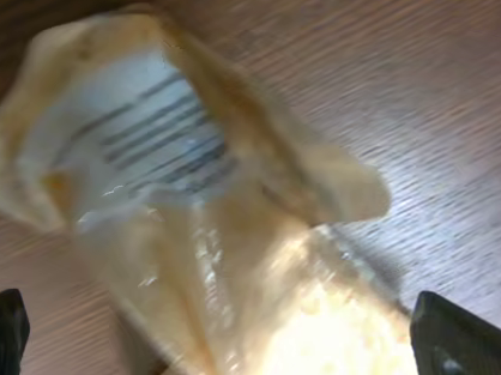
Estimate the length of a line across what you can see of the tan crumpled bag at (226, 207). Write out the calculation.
Physical size: about 9.7 cm
Opposite edges: (138, 327), (294, 116)
Size in the image = sqrt((294 - 138)^2 + (327 - 116)^2) = 262 px
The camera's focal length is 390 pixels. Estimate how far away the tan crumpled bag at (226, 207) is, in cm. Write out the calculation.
Depth = focal length * physical size / size in the image = 390 * 9.7 / 262 = 14.4 cm
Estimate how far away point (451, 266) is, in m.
0.15
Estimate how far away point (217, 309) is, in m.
0.14
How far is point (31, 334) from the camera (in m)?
0.15
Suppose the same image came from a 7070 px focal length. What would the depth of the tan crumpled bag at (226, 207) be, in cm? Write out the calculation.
Depth = focal length * physical size / size in the image = 7070 * 9.7 / 262 = 261.8 cm
